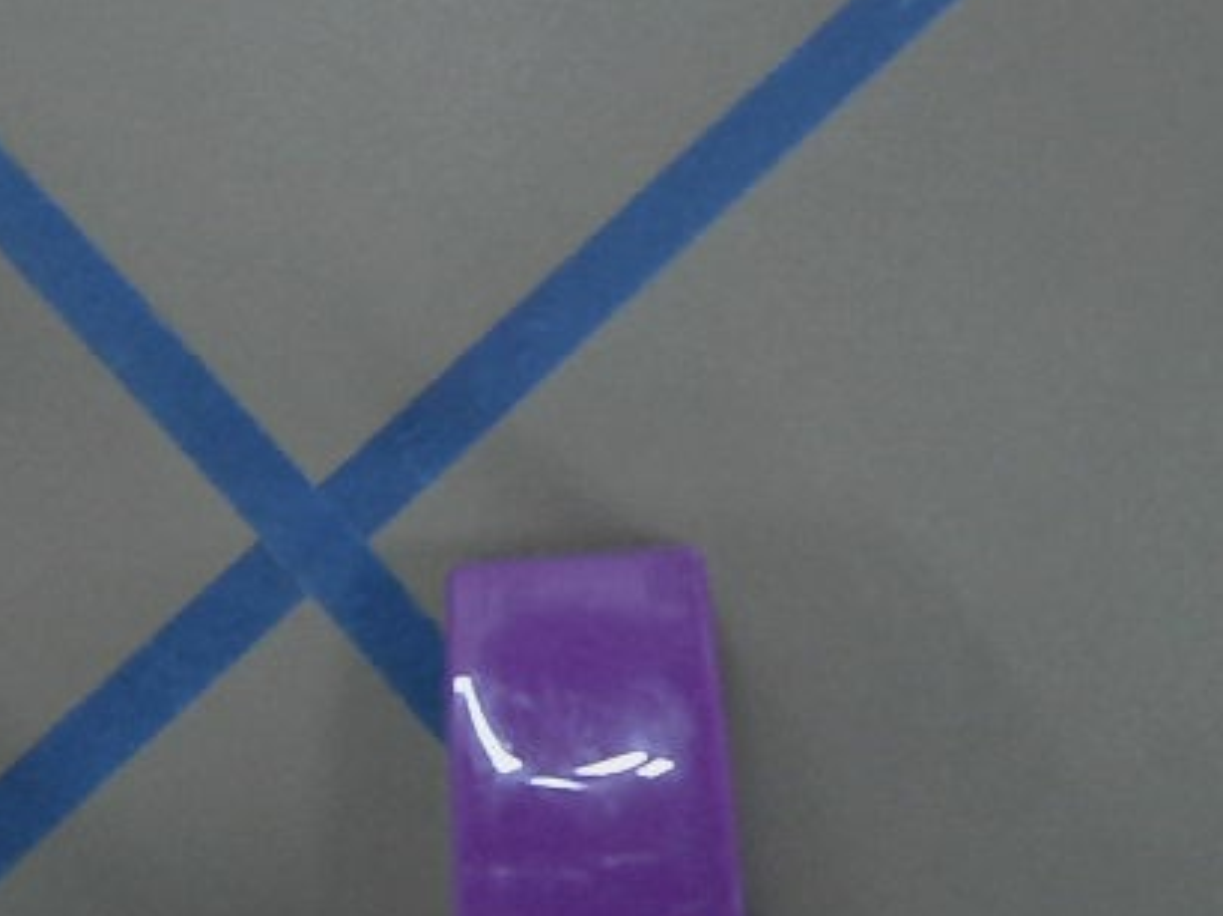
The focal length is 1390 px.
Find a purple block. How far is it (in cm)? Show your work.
Pixel: (595, 816)
Edge pixels: (453, 807), (728, 795)
Size in the image = √((728 - 453)² + (807 - 795)²) = 275 px
True size ≈ 2.9 cm
Distance from the camera = focal length · true size / size in the image = 1390 · 2.9 / 275 = 14.7 cm
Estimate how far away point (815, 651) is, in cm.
18.1
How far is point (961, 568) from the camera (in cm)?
18.2
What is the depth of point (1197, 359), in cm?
18.5
